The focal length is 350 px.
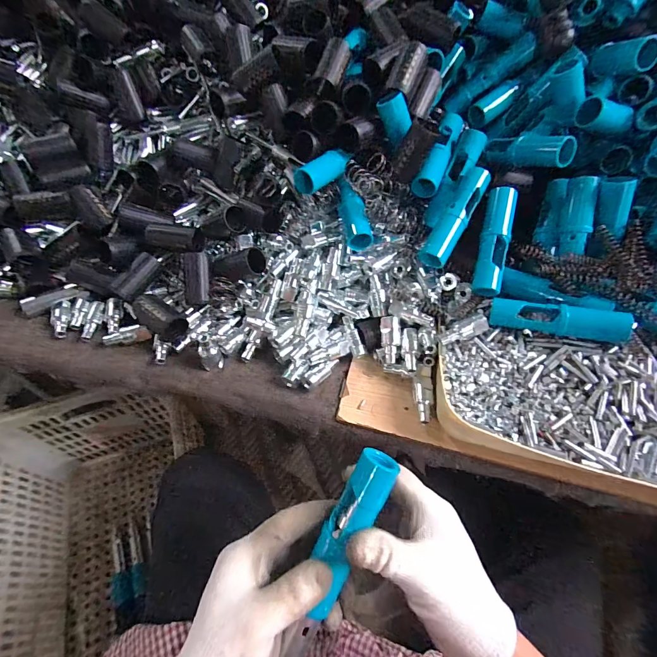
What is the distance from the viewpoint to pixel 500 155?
1.431 ft

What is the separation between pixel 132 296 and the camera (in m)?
0.434

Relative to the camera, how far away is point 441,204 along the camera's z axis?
0.423 m

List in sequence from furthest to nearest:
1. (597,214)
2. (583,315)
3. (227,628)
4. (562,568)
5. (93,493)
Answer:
(93,493), (562,568), (597,214), (583,315), (227,628)

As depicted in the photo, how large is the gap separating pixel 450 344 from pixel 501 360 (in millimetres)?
53

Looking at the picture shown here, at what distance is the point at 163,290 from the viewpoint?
478mm

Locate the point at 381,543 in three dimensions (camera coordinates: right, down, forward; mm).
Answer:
(36, 144, 237)

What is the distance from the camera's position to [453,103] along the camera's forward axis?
509 millimetres

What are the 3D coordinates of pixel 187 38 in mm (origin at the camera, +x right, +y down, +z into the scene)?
(-205, -421, 514)

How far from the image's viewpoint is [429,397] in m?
0.381

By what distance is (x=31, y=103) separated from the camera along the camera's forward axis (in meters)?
0.558

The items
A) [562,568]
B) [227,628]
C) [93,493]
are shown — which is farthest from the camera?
[93,493]

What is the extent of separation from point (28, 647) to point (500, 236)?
1075 millimetres

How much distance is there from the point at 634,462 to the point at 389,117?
43.2 cm

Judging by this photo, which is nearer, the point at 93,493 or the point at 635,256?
the point at 635,256

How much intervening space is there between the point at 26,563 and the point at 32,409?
307 millimetres

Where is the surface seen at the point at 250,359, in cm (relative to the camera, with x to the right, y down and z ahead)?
(-9.2, 3.7, 41.8)

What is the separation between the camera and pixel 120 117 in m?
0.557

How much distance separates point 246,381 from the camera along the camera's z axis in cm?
41.3

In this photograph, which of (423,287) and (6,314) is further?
(6,314)

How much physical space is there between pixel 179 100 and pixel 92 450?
0.799 m

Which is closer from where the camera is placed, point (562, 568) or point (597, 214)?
point (597, 214)

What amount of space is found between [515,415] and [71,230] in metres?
0.595
